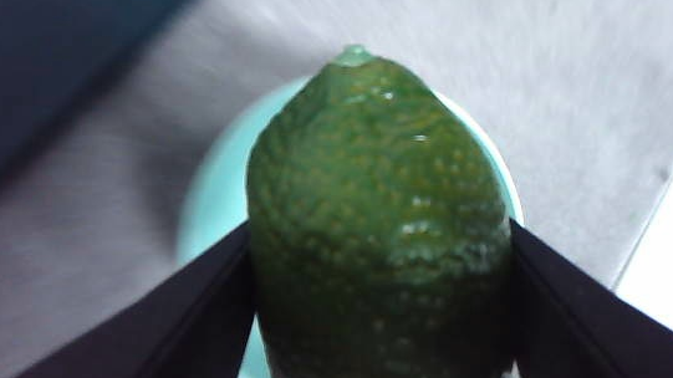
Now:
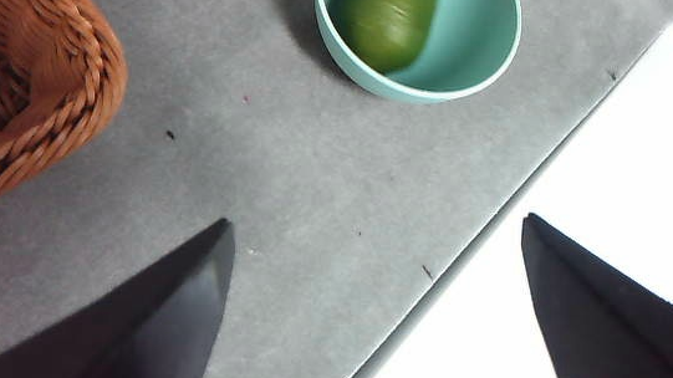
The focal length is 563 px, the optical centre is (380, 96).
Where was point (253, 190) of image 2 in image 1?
out of view
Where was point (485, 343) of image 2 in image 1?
out of view
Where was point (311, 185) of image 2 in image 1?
out of view
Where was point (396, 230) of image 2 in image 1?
out of view
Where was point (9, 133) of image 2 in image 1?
out of view
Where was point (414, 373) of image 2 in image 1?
out of view
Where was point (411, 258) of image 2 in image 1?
out of view
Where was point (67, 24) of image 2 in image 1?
out of view
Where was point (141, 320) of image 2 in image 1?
on the gripper
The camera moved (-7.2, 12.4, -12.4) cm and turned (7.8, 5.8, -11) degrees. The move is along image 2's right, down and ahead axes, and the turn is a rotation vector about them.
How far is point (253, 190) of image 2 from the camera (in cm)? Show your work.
Match in image 1: out of view, so can't triangulate
Depth by eye ~ 29.3 cm
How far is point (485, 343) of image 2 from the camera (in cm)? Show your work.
Match in image 1: out of view, so can't triangulate
Depth by eye ~ 31.9 cm
